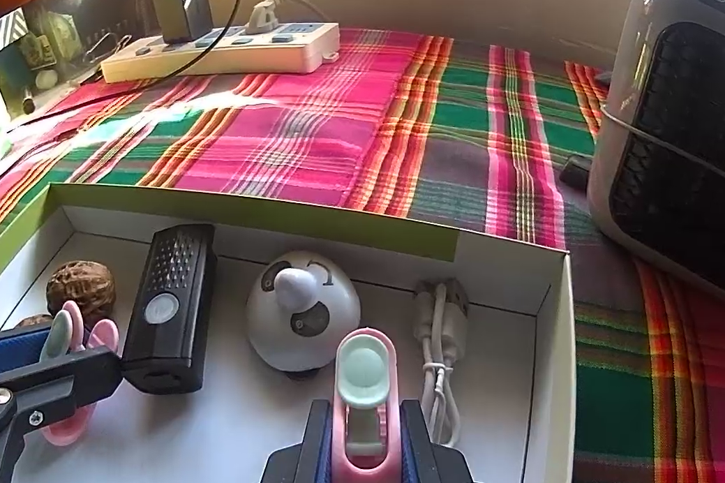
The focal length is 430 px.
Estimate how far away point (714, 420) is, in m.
0.123
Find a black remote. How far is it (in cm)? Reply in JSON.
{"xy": [167, 333], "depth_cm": 12.9}
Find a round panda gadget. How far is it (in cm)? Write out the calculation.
Position in the image: (303, 305)
Opposite edges: (264, 360), (335, 265)
Span in pixels = √((335 - 264)² + (360 - 265)²) = 119 px
True span ≈ 3.9 cm
Depth = focal length · true span / span in pixels = 430 · 3.9 / 119 = 14.1 cm
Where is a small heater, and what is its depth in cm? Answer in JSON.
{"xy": [695, 141], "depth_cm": 11.7}
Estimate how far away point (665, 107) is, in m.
0.119
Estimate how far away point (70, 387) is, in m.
0.105
